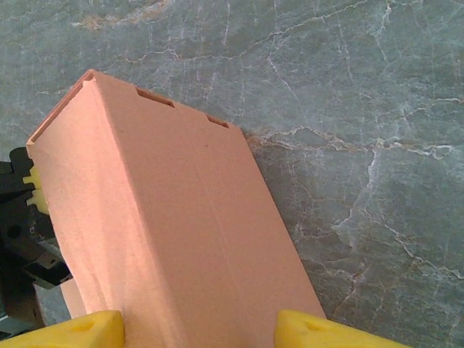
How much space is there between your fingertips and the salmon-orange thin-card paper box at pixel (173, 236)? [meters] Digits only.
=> 0.026
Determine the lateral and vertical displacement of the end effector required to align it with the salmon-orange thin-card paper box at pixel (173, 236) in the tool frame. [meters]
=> left by 0.007; up by 0.022
